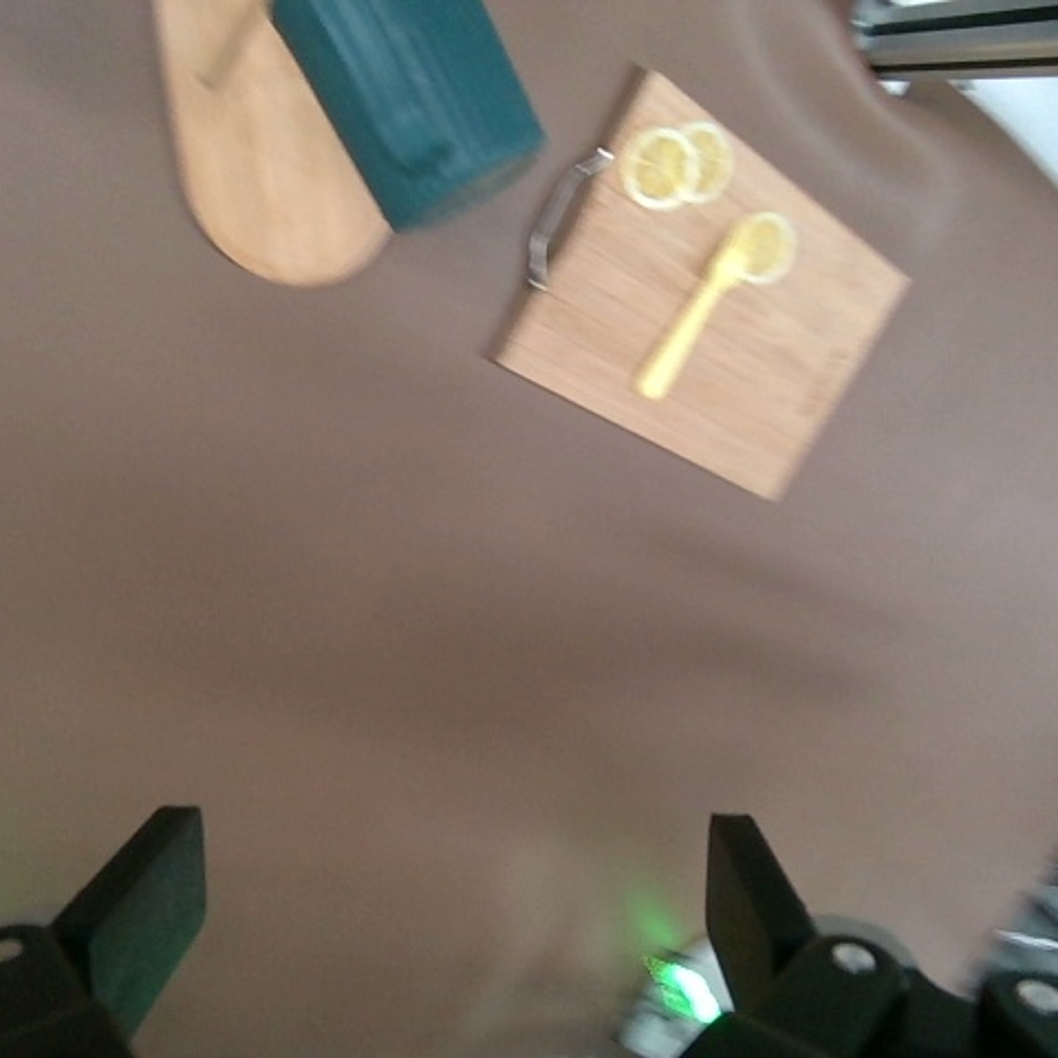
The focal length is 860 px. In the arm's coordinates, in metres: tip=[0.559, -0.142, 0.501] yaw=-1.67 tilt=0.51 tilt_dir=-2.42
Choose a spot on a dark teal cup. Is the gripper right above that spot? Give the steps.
Dark teal cup: at (419, 89)
Going straight down, the gripper lands at: (216, 350)
Gap right in the picture ≈ 0.068 m
Gap up in the picture ≈ 0.145 m
Picture right, in the arm's axes = (cos(yaw), sin(yaw)) = (cos(-1.67), sin(-1.67)) = (-0.099, -0.995)
Picture up, in the arm's axes = (-sin(yaw), cos(yaw)) = (0.995, -0.099)
Move = gap right × picture right + gap up × picture up = 0.068 × (-0.099, -0.995) + 0.145 × (0.995, -0.099) = (0.138, -0.082) m
Target = tip + move = (0.559, -0.142) + (0.138, -0.082) = (0.697, -0.224) m
Length of the move = √(0.138² + (-0.082)²) = 0.161 m
Lined up (within 0.02 m)? 0.161 ≥ 0.02, so no
